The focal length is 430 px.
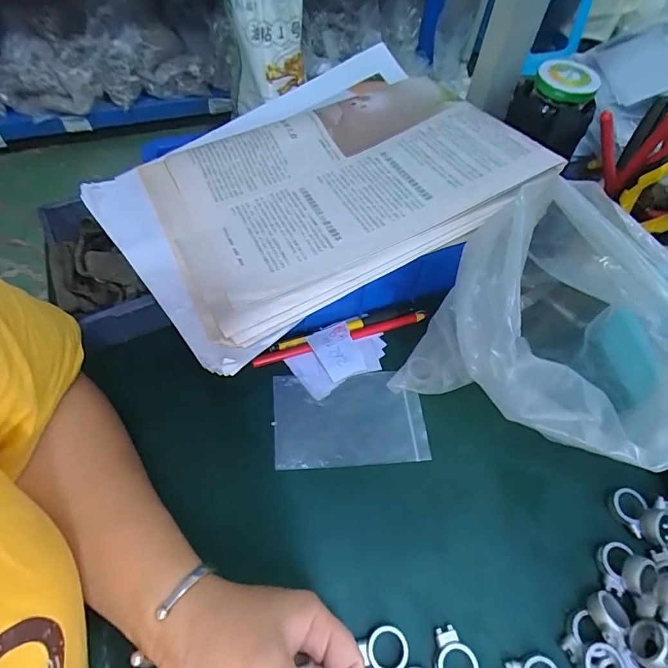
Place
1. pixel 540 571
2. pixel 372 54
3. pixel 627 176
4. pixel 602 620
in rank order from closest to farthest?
pixel 602 620 → pixel 540 571 → pixel 627 176 → pixel 372 54

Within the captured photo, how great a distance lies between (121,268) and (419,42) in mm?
1573

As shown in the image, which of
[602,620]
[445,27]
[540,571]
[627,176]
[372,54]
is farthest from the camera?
[445,27]

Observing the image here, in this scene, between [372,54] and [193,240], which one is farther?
[372,54]

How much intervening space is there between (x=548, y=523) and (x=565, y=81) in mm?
334

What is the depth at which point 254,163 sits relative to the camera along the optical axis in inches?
14.32

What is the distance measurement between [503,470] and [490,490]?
0.020 metres

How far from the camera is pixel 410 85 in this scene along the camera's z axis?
40.0 cm

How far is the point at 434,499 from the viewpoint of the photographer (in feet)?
1.082

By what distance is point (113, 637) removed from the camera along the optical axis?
0.275 meters

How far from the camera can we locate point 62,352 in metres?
0.269

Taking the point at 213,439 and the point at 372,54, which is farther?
the point at 372,54

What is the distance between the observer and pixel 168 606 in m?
0.226

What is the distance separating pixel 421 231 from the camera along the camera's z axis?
30.2cm

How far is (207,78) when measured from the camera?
7.686 feet

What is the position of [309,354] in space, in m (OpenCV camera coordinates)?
(-0.022, 0.018, 0.391)

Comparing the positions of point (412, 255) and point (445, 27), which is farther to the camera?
point (445, 27)

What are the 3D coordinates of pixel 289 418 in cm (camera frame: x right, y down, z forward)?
(-3.6, 7.0, 35.6)

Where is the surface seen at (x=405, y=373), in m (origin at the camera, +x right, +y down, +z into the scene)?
(0.062, 0.034, 0.375)

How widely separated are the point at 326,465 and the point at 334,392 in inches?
2.43

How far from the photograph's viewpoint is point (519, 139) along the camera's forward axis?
0.324 meters

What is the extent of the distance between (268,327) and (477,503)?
0.682 feet

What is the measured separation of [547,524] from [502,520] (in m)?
0.034
